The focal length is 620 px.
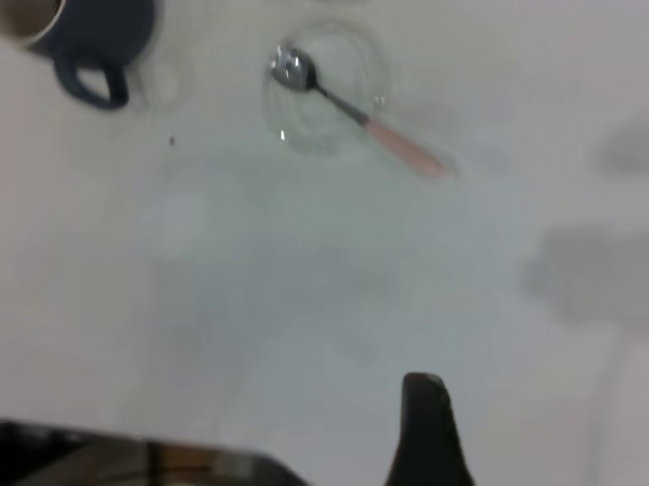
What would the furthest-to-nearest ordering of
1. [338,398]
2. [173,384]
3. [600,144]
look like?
1. [173,384]
2. [338,398]
3. [600,144]

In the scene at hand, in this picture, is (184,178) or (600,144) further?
(184,178)

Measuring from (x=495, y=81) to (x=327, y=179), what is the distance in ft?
0.408

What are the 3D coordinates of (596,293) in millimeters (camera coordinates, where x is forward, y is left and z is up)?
(376, -167, -27)

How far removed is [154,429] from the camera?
0.504 meters

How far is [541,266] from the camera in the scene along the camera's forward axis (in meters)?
0.384

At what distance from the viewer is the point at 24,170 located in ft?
1.693

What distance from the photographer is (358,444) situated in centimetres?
44.4

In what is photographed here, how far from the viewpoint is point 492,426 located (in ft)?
1.343

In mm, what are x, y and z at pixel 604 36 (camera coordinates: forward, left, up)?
(352, -161, 120)

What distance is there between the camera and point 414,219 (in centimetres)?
40.7

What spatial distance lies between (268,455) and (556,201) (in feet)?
0.907

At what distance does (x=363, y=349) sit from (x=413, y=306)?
4.9 cm

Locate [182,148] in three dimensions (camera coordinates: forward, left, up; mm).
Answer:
(461, 102, 75)

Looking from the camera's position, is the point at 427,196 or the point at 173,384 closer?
the point at 427,196

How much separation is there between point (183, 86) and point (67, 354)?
0.816 ft

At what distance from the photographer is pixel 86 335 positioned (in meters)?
0.516

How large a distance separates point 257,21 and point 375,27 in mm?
85

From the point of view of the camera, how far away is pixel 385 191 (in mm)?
411

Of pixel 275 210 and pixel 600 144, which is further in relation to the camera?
pixel 275 210

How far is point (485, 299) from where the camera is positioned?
39.9 centimetres

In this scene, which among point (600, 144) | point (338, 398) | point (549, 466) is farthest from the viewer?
point (338, 398)
